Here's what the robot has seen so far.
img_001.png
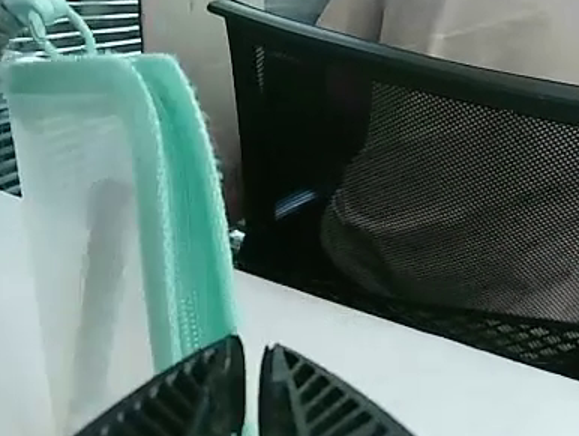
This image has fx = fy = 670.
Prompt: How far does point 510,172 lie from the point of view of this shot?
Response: 617 mm

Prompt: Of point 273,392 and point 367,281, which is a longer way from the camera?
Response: point 367,281

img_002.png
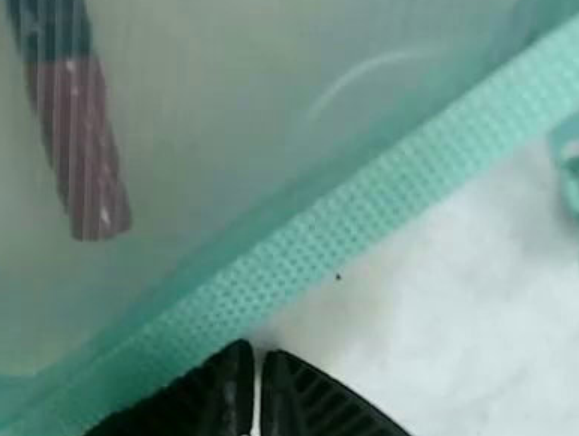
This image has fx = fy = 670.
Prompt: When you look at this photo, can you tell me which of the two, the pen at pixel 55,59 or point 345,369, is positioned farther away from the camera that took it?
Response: point 345,369

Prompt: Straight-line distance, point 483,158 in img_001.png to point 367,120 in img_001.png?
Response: 117 mm

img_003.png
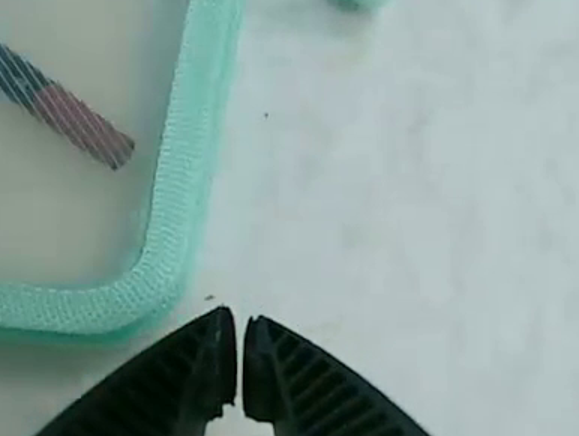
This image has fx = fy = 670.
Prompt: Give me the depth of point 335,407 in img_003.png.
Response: 104 mm

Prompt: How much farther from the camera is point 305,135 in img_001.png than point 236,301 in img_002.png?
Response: 610 mm

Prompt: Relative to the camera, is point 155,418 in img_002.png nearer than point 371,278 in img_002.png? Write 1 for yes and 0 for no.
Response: 1

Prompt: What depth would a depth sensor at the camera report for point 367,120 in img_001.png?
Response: 661 mm

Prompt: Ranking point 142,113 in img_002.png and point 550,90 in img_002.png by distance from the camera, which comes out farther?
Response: point 142,113 in img_002.png

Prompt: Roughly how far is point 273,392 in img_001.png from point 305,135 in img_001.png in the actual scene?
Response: 600 mm

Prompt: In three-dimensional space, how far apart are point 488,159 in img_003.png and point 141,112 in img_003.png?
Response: 99 mm

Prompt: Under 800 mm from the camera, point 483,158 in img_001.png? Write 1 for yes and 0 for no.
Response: 1

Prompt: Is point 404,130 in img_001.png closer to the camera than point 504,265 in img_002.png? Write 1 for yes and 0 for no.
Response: 0

